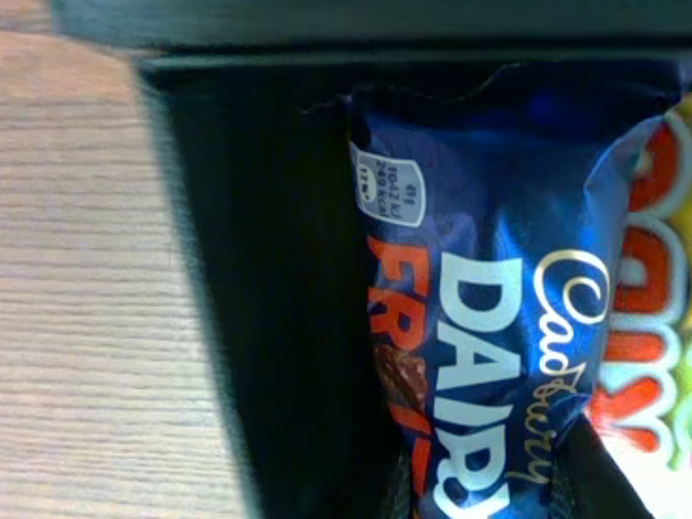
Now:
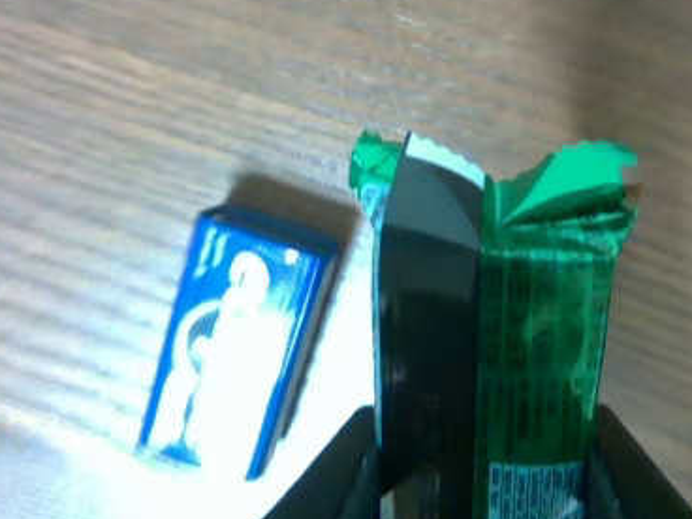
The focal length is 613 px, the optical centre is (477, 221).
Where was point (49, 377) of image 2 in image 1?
out of view
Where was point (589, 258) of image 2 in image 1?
moved
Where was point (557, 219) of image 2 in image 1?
moved
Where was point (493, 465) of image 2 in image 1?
moved
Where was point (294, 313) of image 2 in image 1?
out of view
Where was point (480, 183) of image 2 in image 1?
moved
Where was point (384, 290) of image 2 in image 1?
moved
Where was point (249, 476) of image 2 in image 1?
out of view
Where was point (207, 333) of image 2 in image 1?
out of view
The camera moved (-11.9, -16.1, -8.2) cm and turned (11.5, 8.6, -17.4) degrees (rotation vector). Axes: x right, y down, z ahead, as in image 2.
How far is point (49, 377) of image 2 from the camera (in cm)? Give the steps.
Same point in image 1: out of view, so can't triangulate
Depth ≈ 20.5 cm
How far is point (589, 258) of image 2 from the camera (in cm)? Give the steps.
Same point in image 1: it moved, so can't triangulate
Depth ≈ 7.6 cm
